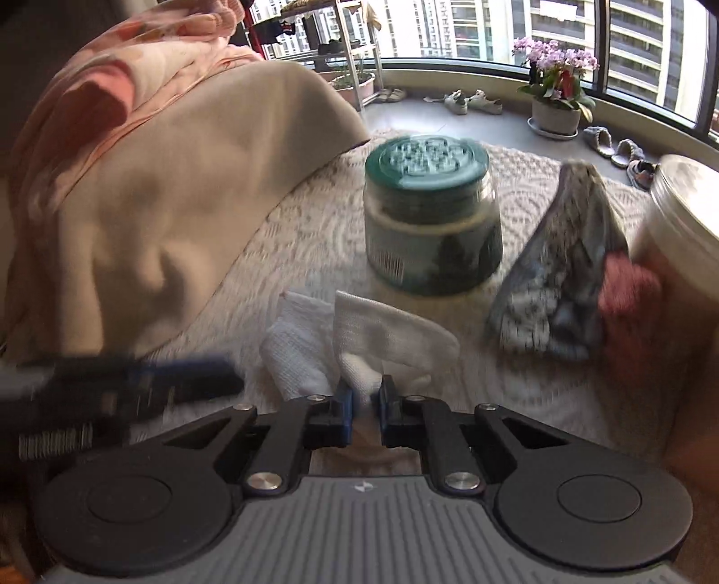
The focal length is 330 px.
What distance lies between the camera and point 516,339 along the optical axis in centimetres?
16.8

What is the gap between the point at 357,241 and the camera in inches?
9.75

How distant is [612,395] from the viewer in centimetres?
14.0

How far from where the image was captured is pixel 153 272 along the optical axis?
22.3cm

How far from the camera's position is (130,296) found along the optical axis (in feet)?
0.716

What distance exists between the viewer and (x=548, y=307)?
0.171 meters

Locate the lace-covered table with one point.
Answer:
(315, 225)

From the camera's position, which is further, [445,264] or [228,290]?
[228,290]

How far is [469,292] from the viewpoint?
0.655ft

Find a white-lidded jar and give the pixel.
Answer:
[683, 211]

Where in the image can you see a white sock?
(391,333)

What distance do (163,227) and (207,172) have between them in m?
0.057

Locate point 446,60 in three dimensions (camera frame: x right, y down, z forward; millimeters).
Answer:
(516, -1554, 1651)

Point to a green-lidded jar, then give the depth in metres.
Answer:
[432,234], 0.159 metres

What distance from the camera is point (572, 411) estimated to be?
0.467 feet

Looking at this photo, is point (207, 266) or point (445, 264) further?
point (207, 266)

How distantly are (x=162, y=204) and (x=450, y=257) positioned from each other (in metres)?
0.208

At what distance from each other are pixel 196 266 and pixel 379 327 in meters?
0.177

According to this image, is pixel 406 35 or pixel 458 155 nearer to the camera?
pixel 458 155

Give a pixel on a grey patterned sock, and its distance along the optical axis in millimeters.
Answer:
(566, 270), 173 millimeters

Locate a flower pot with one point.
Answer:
(557, 117)

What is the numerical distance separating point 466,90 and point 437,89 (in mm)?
206

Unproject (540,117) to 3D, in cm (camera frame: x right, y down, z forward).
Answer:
(88.8, -94.8, 131.5)
